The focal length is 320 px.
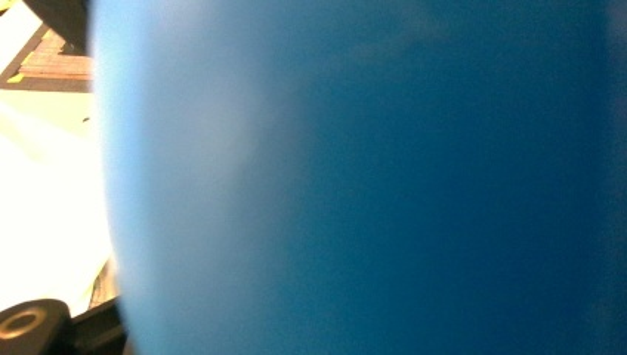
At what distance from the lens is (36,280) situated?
0.871ft

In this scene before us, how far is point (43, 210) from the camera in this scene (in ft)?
0.957

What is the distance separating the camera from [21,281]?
10.27 inches

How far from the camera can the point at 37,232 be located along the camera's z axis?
0.919 ft

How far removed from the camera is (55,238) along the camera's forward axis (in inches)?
11.12

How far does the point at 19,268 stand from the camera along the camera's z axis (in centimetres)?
26.4

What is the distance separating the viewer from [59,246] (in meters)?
0.282
